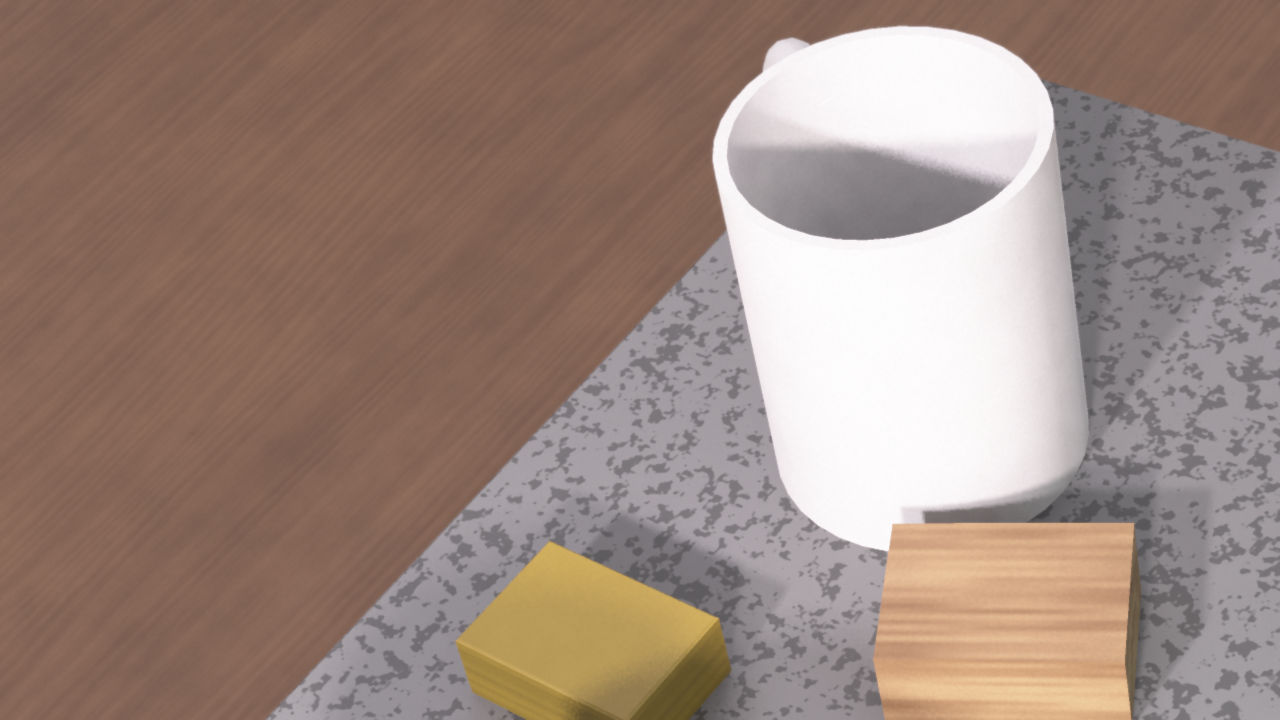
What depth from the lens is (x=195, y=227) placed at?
6.993 ft

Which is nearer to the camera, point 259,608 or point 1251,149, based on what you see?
point 1251,149

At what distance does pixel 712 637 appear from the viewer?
68.0cm

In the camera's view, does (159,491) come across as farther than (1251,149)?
Yes

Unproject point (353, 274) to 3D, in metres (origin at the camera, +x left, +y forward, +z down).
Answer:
(0.189, 2.067, -0.056)

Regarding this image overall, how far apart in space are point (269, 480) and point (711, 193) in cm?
35.3

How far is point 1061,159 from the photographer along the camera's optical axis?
79.5cm

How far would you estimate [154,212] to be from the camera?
2.151m

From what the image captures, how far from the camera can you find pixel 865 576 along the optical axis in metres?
0.705

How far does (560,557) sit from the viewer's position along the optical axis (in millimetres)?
700

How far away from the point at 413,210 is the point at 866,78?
55.75 inches

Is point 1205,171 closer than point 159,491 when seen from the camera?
Yes

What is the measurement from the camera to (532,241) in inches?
81.02

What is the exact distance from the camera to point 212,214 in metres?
2.138

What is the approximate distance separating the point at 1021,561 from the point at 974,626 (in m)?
0.020

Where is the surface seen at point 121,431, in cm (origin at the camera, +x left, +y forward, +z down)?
(33.0, 199.7, 4.6)

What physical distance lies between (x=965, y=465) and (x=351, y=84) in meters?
1.566
